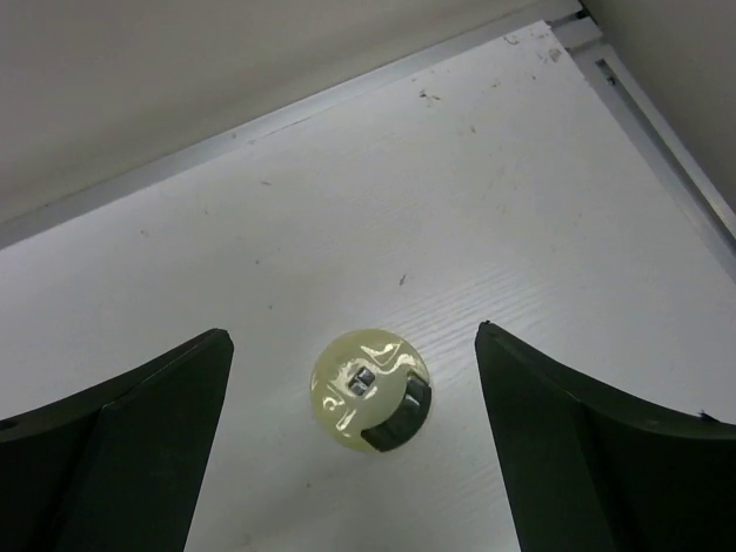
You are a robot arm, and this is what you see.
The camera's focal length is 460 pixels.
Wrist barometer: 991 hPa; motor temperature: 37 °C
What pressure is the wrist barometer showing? 991 hPa
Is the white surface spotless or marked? It is marked, with small dark specks and scuffs scattered across it.
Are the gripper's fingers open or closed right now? Open
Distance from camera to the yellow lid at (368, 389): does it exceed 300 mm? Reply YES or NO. NO
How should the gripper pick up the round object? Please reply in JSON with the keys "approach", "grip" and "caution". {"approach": "come down from above with one finger on each side", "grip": "close gently on opposite edges of the rim", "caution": "the surface looks shiny and may be slippery"}
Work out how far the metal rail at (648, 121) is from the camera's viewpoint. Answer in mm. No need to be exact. Approx. 326 mm
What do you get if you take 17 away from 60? Taking 17 away from 60 leaves 43.
